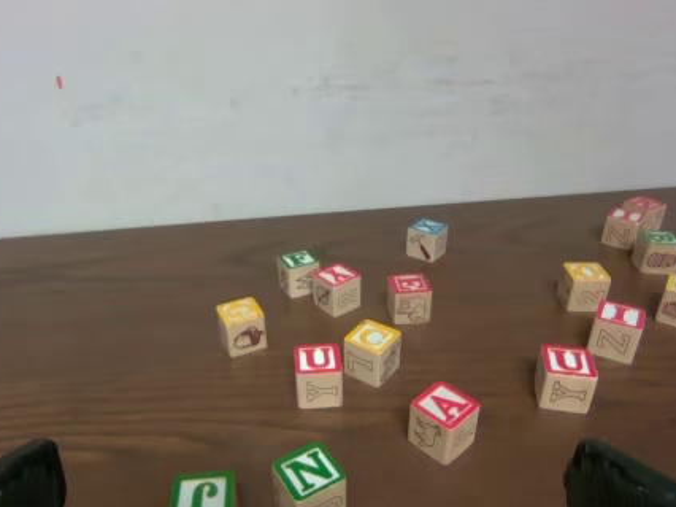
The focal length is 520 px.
1. What's the spacing between the jaw tips and the green-faced cube @ 308,476?
around 17.6 cm
2. What's the spacing between the jaw tips and the yellow-faced cube @ 583,286?
around 38.5 cm
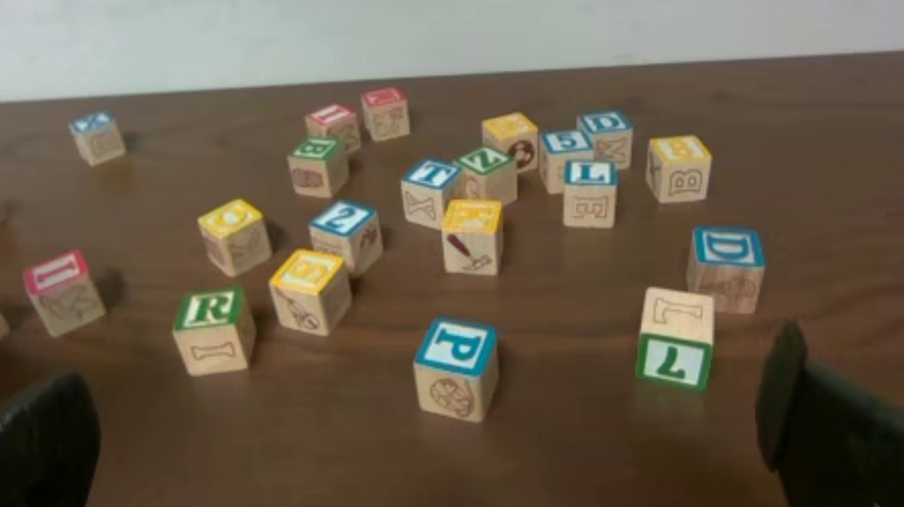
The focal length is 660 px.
3. What's the spacing between the jaw tips and the red-lettered cube @ 60,286?
around 32.3 cm
4. What's the spacing between the jaw tips and the green-faced cube @ 214,332?
around 24.4 cm
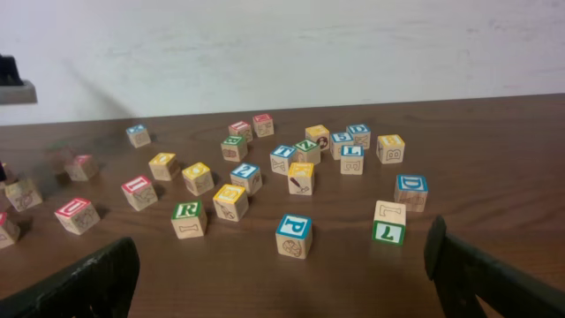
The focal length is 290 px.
5. What's the spacing between the jaw tips and the green-faced cube @ 189,220?
around 24.4 cm
6. What's the spacing between the jaw tips and the yellow-faced cube @ 230,198?
around 24.4 cm
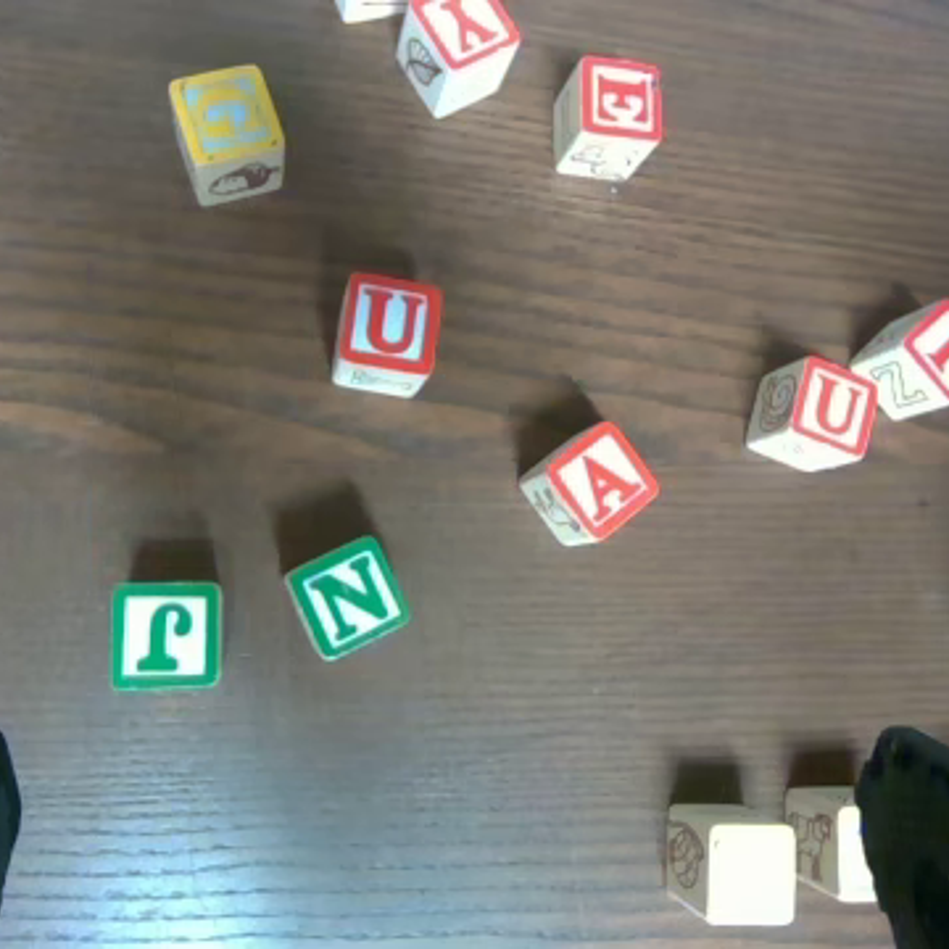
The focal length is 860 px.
7. What's the spacing between the jaw tips and the red-lettered cube @ 591,486?
around 19.4 cm
8. What's the spacing between the jaw tips and the red-bordered cube @ 813,409?
around 25.1 cm
